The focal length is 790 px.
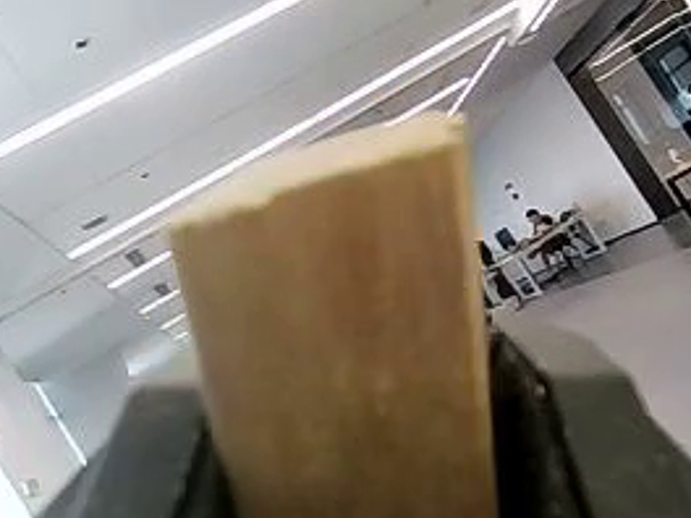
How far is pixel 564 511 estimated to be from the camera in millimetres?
62

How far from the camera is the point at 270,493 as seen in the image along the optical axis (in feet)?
0.237

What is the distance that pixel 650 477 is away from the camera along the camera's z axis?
6.2cm

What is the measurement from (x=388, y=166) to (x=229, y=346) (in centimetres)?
2.1

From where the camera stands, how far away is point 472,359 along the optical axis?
0.068 meters

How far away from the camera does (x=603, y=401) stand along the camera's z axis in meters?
0.070

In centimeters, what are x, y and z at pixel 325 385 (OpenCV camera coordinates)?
(-0.2, 1.1, 6.9)

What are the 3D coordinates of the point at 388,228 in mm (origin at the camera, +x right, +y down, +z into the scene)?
(4, -2, 66)

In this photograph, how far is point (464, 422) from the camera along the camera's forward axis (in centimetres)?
6.9

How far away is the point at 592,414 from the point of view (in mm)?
68

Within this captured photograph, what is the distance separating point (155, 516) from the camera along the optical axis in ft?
0.212

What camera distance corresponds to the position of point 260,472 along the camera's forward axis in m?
0.072

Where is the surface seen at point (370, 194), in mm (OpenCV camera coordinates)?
(2, -5, 65)
